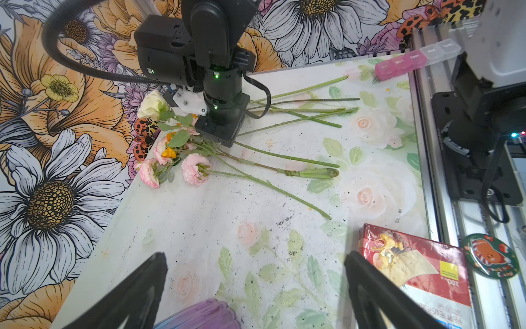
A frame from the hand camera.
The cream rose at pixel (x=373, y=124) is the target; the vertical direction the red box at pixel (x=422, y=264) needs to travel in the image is up.
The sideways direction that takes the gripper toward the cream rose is right.
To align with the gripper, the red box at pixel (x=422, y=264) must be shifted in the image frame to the left.
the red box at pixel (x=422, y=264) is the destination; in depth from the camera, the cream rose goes closer
